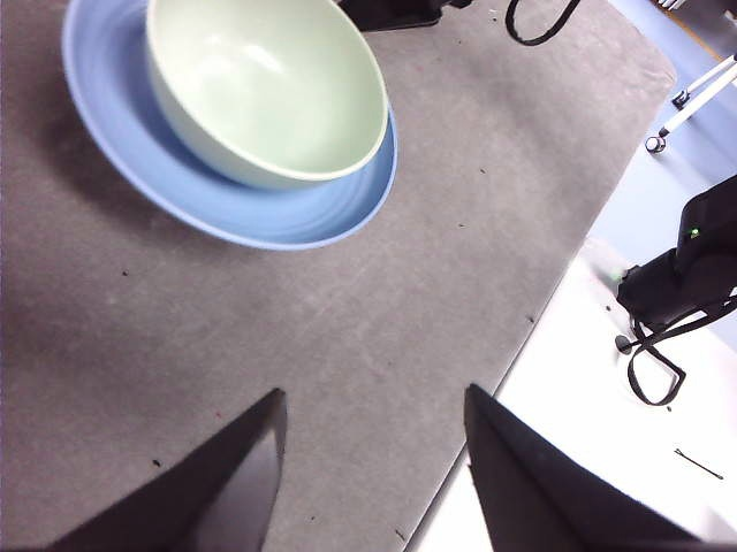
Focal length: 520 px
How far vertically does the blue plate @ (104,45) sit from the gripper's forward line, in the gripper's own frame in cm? Offset is 9.1 cm up.
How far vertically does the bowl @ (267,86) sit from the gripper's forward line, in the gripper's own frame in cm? Offset is 6.7 cm up.
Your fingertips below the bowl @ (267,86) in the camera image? Yes.
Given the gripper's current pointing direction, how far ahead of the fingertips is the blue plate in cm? Approx. 24.2 cm.
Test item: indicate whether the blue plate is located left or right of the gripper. My answer: left.
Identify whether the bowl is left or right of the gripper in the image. The bowl? left.
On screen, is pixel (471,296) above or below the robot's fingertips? In the image, pixel (471,296) is above the robot's fingertips.
